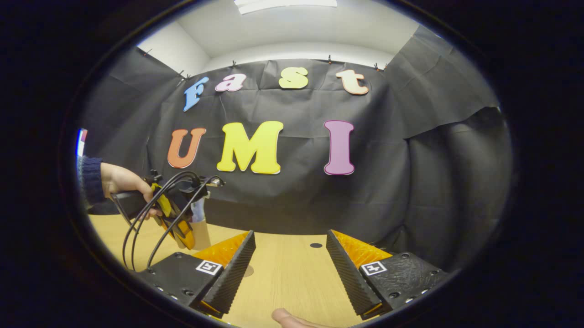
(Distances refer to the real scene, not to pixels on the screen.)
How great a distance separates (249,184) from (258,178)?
0.06m

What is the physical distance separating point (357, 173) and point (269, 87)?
30.78 inches

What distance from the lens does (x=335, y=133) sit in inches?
26.38

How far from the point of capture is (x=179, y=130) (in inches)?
29.66

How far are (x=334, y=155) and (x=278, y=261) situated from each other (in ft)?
1.82

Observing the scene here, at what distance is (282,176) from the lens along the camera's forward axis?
2.216ft

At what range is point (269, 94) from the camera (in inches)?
30.91

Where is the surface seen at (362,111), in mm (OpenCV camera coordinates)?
(372, -345, 666)

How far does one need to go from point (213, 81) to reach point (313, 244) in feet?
4.60

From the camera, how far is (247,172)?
69.1 cm

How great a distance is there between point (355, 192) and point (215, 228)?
0.74 meters

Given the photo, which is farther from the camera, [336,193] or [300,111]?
[300,111]

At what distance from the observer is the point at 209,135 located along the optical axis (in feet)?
2.44

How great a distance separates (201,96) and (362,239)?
4.938 ft

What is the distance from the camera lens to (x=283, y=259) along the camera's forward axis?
1.375 ft

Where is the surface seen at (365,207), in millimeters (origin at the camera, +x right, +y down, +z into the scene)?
(357, 220, 637)

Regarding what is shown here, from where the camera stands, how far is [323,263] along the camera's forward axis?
386 mm

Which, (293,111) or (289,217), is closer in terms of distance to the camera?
(289,217)

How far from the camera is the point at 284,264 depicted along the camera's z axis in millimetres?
385

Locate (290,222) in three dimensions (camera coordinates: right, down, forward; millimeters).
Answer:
(-16, 298, 663)

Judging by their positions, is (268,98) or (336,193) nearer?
(336,193)
